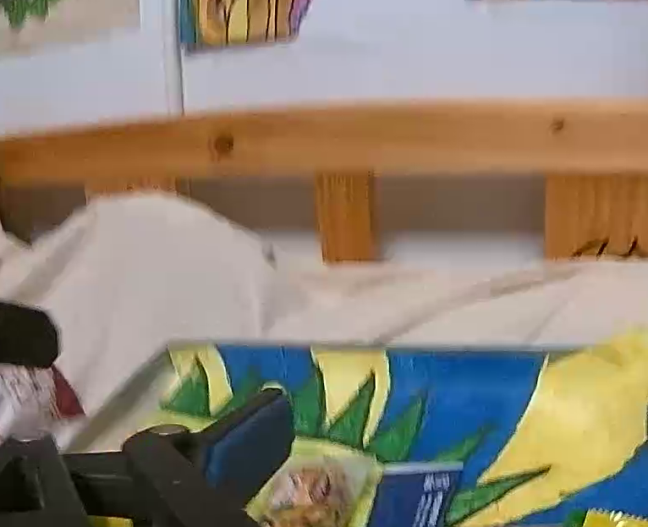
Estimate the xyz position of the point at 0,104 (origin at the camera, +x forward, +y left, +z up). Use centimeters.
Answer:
(72.1, 42.7, 19.3)

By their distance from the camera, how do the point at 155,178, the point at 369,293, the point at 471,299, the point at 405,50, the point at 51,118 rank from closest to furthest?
1. the point at 471,299
2. the point at 369,293
3. the point at 405,50
4. the point at 155,178
5. the point at 51,118

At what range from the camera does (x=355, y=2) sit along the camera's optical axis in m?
0.540

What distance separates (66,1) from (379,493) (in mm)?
623

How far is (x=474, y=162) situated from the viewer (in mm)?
480

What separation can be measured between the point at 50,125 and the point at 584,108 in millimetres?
592

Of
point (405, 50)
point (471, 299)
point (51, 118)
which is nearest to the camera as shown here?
point (471, 299)

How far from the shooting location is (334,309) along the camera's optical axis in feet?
1.596

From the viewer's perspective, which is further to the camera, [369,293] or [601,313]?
[369,293]

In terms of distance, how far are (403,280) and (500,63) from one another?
0.676ft

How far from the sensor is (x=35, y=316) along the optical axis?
18.2 cm

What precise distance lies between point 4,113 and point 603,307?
72.1 centimetres

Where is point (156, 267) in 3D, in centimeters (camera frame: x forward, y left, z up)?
(51.9, 14.1, -0.4)

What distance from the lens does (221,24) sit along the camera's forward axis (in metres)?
0.590

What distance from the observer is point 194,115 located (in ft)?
1.844

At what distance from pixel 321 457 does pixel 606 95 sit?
374 mm

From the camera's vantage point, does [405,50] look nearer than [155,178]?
Yes

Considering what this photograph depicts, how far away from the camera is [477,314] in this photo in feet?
1.391

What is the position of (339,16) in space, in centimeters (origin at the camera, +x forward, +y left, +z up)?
(54.9, -0.7, 22.4)

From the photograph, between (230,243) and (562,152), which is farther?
(230,243)

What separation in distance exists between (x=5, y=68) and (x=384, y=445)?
2.159 ft

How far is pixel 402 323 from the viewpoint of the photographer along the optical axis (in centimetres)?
44.2

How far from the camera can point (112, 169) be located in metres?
0.607
